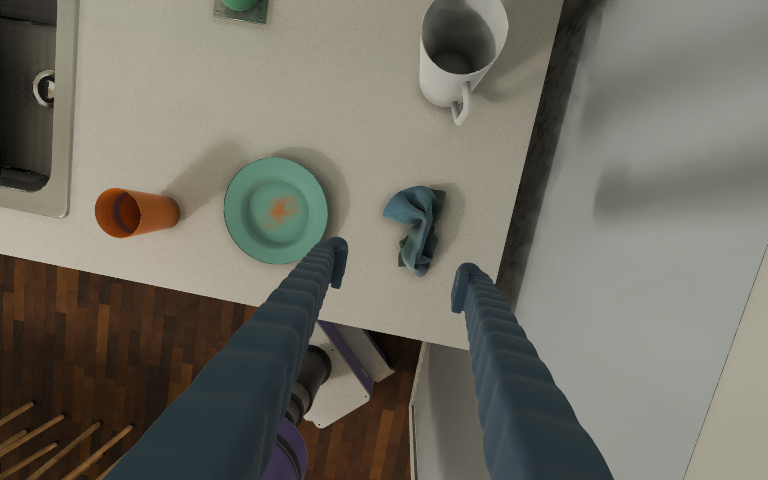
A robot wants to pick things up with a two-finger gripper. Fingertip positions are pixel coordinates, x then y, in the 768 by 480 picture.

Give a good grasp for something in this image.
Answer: [[398, 231], [448, 239]]

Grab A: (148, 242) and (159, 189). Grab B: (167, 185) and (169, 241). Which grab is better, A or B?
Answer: A

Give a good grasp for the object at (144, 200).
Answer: [[150, 184], [152, 240]]

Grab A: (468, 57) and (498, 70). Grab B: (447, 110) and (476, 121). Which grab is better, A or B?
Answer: B

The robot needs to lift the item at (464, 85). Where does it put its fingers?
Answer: [[415, 74], [476, 96]]

